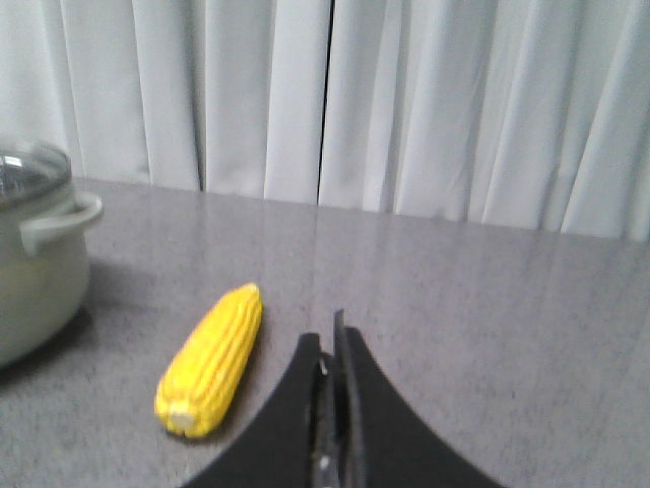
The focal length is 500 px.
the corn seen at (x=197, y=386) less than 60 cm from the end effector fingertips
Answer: Yes.
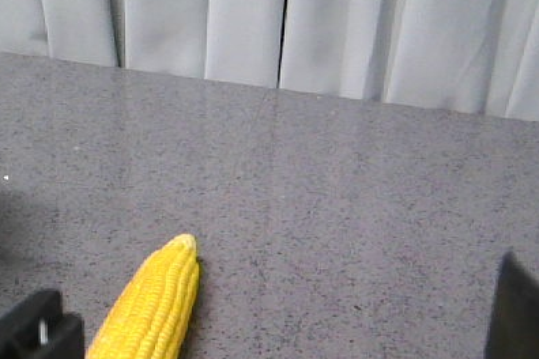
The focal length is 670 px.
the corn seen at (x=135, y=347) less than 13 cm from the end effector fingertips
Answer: No.
